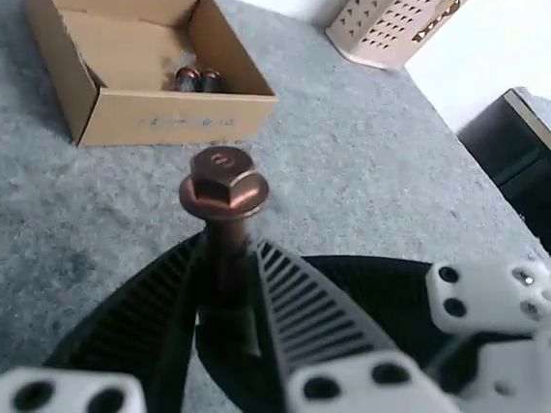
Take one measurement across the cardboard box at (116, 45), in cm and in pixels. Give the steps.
Real span: about 15.9 cm
Edges: (40, 48), (240, 42)
Apparent span = sqrt((240 - 40)^2 + (48 - 42)^2) = 200 px
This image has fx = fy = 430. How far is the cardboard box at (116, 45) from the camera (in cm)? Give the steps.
Distance = focal length * real span / apparent span = 430 * 15.9 / 200 = 34.2 cm
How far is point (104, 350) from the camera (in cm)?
8.4
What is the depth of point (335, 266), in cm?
14.0
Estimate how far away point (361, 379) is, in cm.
7.1
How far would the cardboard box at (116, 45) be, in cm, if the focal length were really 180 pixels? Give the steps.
Distance = focal length * real span / apparent span = 180 * 15.9 / 200 = 14.3 cm
